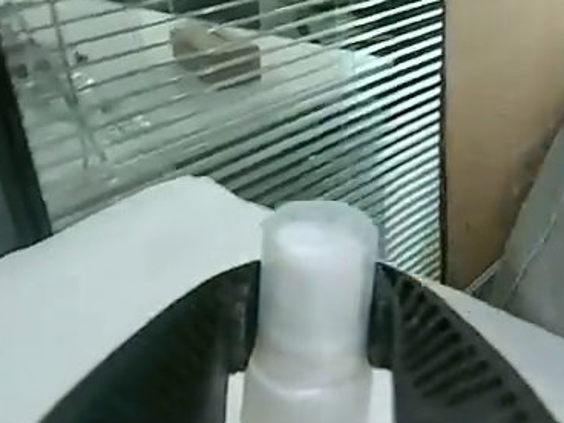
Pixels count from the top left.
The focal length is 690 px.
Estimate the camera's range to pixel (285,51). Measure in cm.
86.3 cm.

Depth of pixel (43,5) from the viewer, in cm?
Pixel (43,5) sits about 63.8 cm away.

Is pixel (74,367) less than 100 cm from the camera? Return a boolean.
True

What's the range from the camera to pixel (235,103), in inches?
32.8 in.

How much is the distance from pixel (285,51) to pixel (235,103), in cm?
Straight line: 9.8 cm.

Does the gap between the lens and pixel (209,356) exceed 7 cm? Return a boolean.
True

